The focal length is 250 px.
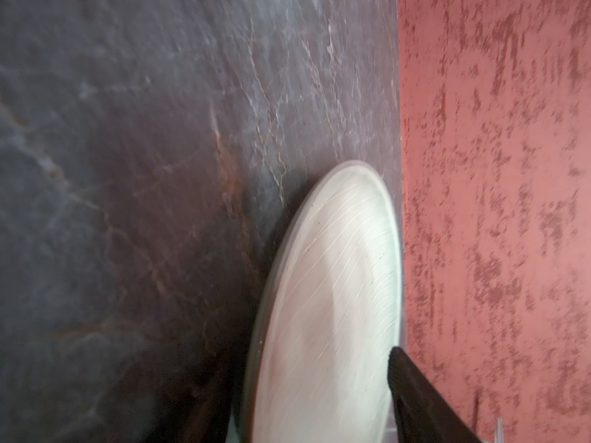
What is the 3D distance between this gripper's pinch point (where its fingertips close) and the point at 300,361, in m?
0.033

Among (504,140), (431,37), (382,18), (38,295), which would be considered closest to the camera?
(38,295)

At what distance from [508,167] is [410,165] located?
11.6 cm

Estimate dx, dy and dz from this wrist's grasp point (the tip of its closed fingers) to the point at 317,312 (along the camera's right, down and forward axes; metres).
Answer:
(0.006, -0.003, 0.042)

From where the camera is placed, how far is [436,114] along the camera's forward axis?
1.080ft

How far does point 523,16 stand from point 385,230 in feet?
0.956

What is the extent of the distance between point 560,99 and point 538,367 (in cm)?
31.0

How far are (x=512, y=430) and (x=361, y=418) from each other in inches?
13.04

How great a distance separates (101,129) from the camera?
6.8 cm

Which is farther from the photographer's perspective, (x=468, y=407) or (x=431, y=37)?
(x=468, y=407)

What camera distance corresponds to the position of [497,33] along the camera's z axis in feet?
0.910

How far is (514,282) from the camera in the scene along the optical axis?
306mm

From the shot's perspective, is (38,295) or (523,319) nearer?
(38,295)

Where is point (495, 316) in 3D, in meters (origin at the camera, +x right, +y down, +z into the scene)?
(0.276, 0.123, 0.326)

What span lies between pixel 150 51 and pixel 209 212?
4.9 cm

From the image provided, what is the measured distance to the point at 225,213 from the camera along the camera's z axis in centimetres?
9.9

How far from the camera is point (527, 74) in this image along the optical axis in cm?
26.8

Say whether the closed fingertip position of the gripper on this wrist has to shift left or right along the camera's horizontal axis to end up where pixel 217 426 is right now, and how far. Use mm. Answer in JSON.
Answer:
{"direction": "left", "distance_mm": 31}

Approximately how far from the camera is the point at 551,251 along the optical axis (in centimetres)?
28.0

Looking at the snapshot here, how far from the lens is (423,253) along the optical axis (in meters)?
0.370

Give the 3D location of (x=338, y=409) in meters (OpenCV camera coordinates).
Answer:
(0.029, 0.115, 0.162)

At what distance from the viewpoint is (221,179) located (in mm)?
98

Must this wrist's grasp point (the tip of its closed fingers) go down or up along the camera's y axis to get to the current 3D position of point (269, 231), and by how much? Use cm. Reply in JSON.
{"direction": "up", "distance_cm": 4.5}

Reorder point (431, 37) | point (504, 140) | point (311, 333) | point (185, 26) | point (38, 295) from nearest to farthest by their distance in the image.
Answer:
1. point (38, 295)
2. point (185, 26)
3. point (311, 333)
4. point (504, 140)
5. point (431, 37)

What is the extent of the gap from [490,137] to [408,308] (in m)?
0.260

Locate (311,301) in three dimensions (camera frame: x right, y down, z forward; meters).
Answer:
(0.009, 0.040, 0.133)

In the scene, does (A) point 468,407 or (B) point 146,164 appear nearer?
(B) point 146,164
